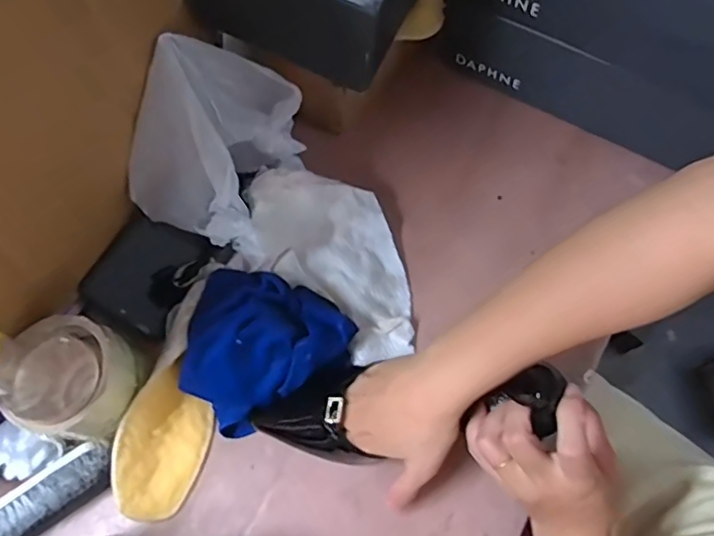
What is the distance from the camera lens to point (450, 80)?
0.584 meters

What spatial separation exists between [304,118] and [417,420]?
0.322 metres

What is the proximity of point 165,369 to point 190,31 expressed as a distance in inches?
11.09

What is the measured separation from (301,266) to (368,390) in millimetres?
147

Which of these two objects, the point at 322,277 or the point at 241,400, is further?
the point at 322,277

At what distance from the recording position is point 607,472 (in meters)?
0.360

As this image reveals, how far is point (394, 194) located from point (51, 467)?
0.370 m

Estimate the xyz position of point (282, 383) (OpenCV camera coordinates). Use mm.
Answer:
(-60, 94, 452)

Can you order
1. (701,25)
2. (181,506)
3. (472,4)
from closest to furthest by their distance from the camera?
(701,25)
(181,506)
(472,4)

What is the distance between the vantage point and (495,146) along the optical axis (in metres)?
0.555

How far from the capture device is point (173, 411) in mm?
462

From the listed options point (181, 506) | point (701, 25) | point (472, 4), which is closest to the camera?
point (701, 25)

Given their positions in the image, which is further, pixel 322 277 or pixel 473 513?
pixel 322 277

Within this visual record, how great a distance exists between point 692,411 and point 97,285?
1041mm

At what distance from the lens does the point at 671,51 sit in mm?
412

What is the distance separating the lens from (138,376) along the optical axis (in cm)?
45.5

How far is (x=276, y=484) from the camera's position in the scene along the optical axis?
1.484 feet

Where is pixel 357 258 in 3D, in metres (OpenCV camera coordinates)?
(0.000, -0.009, 0.513)

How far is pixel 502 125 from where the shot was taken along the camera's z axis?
56.6 centimetres

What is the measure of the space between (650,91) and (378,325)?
303 millimetres

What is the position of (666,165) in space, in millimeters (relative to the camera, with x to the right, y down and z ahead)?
(292, -97, 509)

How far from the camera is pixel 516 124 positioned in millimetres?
562

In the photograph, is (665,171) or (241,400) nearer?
(241,400)
